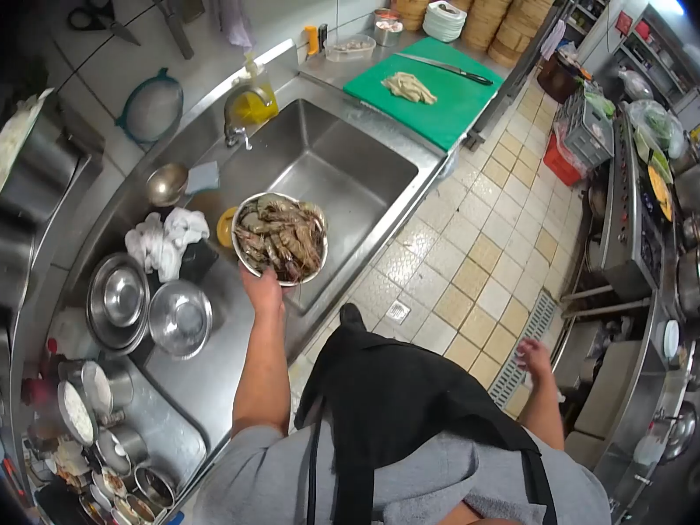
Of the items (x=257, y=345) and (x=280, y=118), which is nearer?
(x=257, y=345)

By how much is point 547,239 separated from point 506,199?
1.459 feet

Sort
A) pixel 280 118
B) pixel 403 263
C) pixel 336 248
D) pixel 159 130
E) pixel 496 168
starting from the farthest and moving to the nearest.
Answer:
pixel 496 168 > pixel 403 263 > pixel 336 248 > pixel 280 118 > pixel 159 130

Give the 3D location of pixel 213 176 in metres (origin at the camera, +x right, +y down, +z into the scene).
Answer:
(-0.372, -0.235, 0.639)

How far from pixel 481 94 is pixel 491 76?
0.171 meters

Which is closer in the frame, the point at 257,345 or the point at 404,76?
the point at 257,345

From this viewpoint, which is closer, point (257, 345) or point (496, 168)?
point (257, 345)

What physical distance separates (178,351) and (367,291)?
1.054 meters

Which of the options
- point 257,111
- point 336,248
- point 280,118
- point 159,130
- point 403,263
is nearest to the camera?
point 159,130

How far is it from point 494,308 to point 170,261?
5.280 feet

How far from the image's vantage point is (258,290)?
18.60 inches

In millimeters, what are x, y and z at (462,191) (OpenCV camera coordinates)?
(727, -463, 1603)

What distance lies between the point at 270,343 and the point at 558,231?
213.7cm

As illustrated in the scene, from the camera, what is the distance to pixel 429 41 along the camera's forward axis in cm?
81.0

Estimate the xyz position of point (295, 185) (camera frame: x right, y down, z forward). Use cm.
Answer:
(-21.6, -30.2, 101.7)

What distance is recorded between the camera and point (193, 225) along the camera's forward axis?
0.600 metres

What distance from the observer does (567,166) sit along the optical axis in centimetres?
152.0

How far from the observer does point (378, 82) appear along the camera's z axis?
0.710m

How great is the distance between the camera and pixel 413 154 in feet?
2.285

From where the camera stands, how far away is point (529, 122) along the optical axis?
6.077 ft

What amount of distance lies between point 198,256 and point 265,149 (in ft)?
1.416

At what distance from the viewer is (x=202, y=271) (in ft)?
1.967

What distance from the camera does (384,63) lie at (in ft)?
2.443
